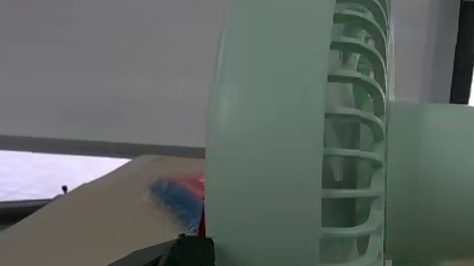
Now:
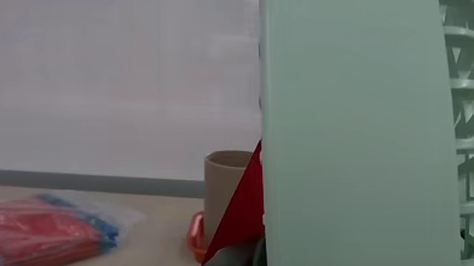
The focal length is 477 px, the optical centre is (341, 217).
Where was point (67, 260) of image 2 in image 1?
hidden
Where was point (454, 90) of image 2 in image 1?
on the gripper
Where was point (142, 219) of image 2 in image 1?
hidden
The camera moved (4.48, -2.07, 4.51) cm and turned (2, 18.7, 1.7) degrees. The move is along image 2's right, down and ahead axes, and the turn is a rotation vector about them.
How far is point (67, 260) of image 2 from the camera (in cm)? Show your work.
In image 1: hidden, so can't triangulate
Depth: about 43.6 cm
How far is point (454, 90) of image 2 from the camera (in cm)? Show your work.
In image 1: it moves with the camera, so can't triangulate
Depth: about 6.9 cm
